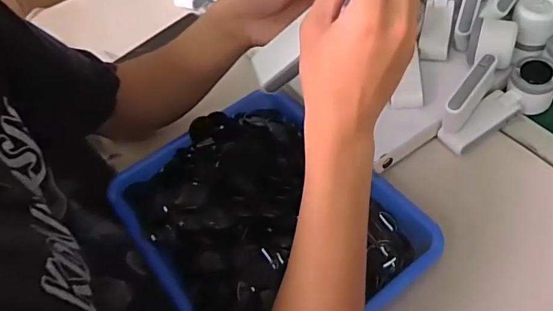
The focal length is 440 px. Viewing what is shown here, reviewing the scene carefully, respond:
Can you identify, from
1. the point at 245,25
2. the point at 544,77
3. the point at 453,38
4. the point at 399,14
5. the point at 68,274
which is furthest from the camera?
the point at 453,38

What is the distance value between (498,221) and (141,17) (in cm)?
67.0

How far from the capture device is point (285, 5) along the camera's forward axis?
0.434 meters

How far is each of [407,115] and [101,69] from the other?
14.35 inches

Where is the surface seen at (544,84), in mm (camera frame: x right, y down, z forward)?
(326, -87, 497)

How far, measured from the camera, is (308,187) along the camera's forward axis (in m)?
0.318

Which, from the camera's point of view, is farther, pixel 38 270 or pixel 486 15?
pixel 486 15

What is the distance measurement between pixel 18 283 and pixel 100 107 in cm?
30.2

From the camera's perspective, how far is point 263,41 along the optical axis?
17.75 inches

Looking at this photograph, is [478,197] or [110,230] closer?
[478,197]

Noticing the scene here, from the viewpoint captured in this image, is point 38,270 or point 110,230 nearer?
point 38,270

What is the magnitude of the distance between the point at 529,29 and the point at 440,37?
4.46 inches

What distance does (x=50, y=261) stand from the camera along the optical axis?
1.167 feet

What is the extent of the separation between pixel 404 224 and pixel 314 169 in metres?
0.186

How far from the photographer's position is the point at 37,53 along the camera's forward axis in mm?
466

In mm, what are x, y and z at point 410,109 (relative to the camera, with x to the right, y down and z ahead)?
(164, -56, 520)

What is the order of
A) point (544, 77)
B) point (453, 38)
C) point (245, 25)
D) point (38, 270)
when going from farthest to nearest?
point (453, 38) → point (544, 77) → point (245, 25) → point (38, 270)

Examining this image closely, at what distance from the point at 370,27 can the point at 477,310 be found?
0.303 m

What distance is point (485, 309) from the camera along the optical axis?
406 millimetres

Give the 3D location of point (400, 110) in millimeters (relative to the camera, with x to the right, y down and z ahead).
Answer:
(151, -55, 520)

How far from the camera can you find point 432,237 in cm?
43.7

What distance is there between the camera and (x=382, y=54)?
286 millimetres

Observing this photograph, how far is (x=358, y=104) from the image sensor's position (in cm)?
30.3
